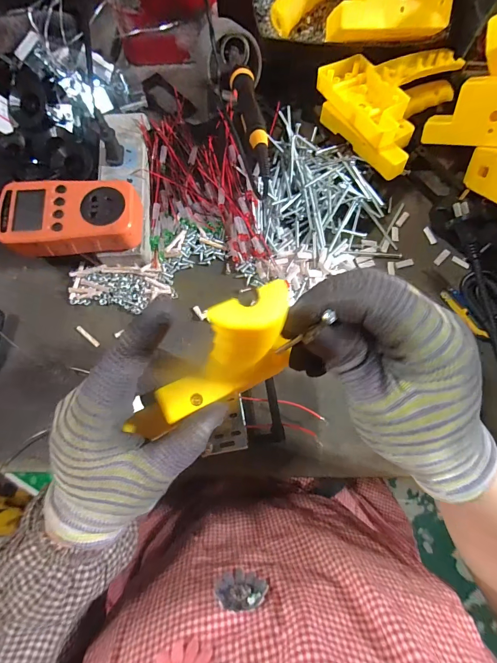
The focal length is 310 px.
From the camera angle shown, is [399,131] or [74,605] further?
[399,131]

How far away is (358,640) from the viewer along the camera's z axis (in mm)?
182

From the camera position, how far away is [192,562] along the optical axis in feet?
0.799

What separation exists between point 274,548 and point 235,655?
0.087 m

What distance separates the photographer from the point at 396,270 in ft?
1.158

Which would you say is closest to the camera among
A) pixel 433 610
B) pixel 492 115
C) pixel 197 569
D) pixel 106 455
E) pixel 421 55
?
pixel 106 455

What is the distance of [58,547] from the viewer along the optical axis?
0.184 m

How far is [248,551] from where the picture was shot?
257 millimetres

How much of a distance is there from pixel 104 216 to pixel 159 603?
31.0 cm

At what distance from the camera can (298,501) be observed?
1.094 ft

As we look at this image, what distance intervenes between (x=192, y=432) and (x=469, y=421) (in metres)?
0.142

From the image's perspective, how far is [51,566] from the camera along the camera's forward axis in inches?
7.31

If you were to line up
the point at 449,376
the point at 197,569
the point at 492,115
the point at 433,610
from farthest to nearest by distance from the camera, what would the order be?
the point at 492,115, the point at 197,569, the point at 433,610, the point at 449,376

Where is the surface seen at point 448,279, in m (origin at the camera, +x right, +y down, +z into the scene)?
(0.223, -0.058, 0.349)

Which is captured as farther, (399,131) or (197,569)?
(399,131)

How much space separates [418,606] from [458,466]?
11.5 centimetres

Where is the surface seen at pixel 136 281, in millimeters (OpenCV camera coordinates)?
(-120, -54, 335)

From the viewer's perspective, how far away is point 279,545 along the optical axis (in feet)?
0.862

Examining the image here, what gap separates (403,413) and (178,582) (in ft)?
0.677

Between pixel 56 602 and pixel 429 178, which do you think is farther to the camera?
pixel 429 178

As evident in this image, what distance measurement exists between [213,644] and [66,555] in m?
0.101

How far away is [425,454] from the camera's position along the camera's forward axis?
0.514 ft

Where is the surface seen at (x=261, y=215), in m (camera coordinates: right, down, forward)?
(0.014, -0.130, 0.349)
